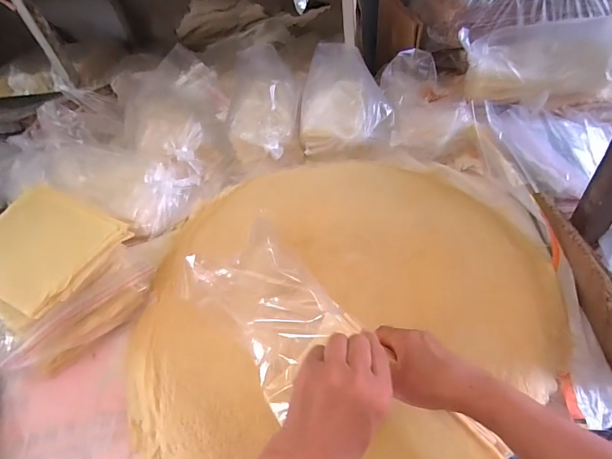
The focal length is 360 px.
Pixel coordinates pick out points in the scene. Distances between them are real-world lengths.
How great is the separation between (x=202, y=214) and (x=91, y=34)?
0.97 meters

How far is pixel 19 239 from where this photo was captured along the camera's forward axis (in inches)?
21.30

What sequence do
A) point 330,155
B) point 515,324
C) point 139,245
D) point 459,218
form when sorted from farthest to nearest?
1. point 330,155
2. point 139,245
3. point 459,218
4. point 515,324

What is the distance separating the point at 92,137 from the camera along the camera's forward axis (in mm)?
788

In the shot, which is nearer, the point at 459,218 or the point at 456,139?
the point at 459,218

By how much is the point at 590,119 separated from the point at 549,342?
0.55m

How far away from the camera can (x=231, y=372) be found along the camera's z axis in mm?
427

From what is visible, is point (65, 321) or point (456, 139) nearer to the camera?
point (65, 321)

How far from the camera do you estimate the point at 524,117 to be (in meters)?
0.63

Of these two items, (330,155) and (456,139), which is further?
(330,155)

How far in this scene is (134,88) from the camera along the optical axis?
841 millimetres

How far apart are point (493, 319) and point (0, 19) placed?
1690mm

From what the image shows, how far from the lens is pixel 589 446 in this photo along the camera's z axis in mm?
235

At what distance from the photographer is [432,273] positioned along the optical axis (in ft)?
1.61

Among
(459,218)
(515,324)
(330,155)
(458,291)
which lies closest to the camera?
(515,324)

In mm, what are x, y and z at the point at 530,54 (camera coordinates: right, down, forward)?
(485, -376, 726)

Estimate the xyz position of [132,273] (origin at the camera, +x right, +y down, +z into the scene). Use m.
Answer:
(-0.258, 0.067, 0.559)

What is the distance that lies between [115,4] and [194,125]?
81.8 centimetres

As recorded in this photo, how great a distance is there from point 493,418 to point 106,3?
1.51m

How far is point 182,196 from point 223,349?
14.68 inches

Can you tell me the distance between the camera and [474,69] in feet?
2.47

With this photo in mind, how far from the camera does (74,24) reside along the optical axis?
1180mm

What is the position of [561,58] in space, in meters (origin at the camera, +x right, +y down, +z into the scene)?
(0.532, -0.355, 0.694)
